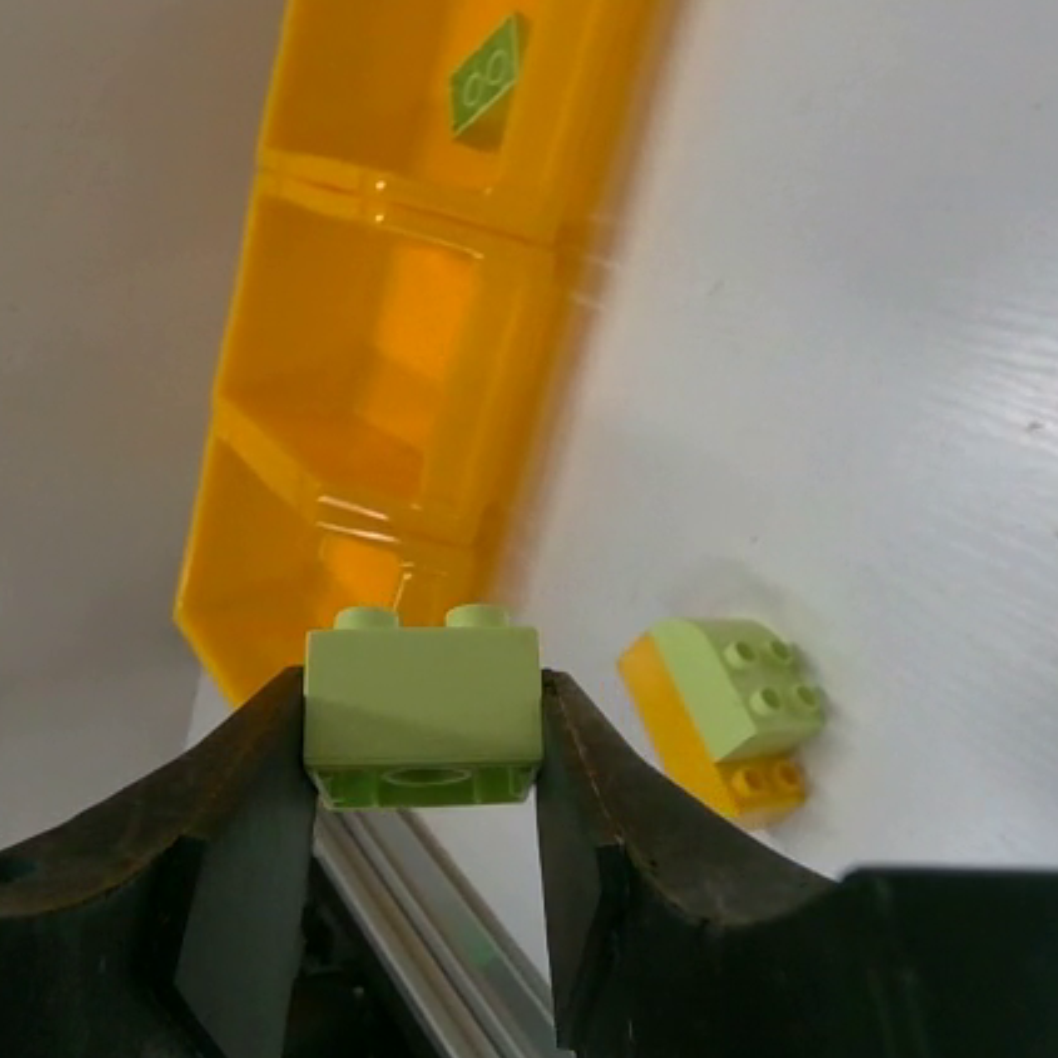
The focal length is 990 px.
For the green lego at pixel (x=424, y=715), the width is 3.1 centimetres.
